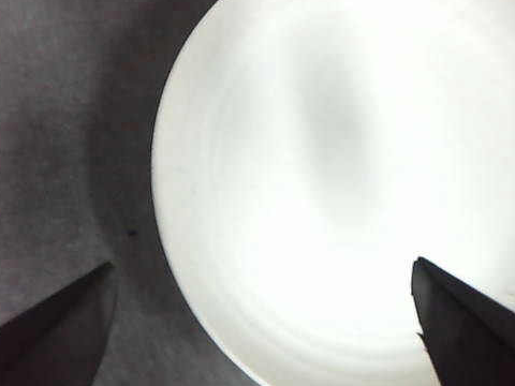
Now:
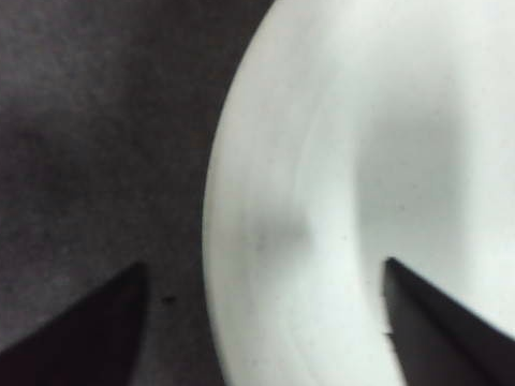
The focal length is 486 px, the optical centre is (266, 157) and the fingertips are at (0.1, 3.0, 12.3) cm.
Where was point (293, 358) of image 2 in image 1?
[218, 263]
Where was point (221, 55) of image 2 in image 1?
[162, 70]
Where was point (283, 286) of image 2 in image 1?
[212, 217]
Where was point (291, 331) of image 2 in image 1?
[217, 247]
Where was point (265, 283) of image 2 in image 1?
[198, 215]
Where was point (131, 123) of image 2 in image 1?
[103, 115]
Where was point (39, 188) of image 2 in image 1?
[41, 160]
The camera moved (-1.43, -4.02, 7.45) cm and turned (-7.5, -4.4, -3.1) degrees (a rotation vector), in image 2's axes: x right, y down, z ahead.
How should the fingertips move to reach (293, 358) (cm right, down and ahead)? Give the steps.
Match in image 1: (218, 263)
Lens distortion: small
Corrected for the turn = (218, 263) rotated by (7.5, 4.4, 3.1) degrees = (252, 196)
Shift in y = 196 - 358 = -162 px
Pixels from centre = 196 - 157 = 39 px
Depth = (focal length * move down - pixels from centre * move ahead) / shift = (486 * (-4.02) - 39 * 7.45) / (-162) = (-1953.72 - 290.55) / (-162) = -2244.27 / (-162) = 13.9 cm
Right of the camera = (x - centre x) * depth / focal length = (293 - 266) * 13.9 / 486 = 0.8 cm
Down from the camera = (y - centre y) * depth / focal length = (358 - 157) * 13.9 / 486 = 5.7 cm
Offset = (right, down, depth) - fingertips = (0.8, 5.7, 13.9) - (0.1, 3.0, 12.3) = (0.7, 2.7, 1.6) cm
Between the fingers? no
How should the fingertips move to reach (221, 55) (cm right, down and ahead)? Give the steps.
Match in image 1: (162, 70)
Lens distortion: small
Corrected for the turn = (162, 70) rotated by (7.5, 4.4, 3.1) degrees = (204, -1)
Shift in y = -1 - 55 = -56 px
Pixels from centre = -1 - 157 = -158 px
Depth = (focal length * move down - pixels from centre * move ahead) / shift = (486 * (-4.02) - (-158) * 7.45) / (-56) = (-1953.72 - (-1177.1)) / (-56) = -776.62 / (-56) = 13.9 cm
Right of the camera = (x - centre x) * depth / focal length = (221 - 266) * 13.9 / 486 = -1.3 cm
Down from the camera = (y - centre y) * depth / focal length = (55 - 157) * 13.9 / 486 = -2.9 cm
Offset = (right, down, depth) - fingertips = (-1.3, -2.9, 13.9) - (0.1, 3.0, 12.3) = (-1.4, -5.9, 1.6) cm
Between the fingers? no
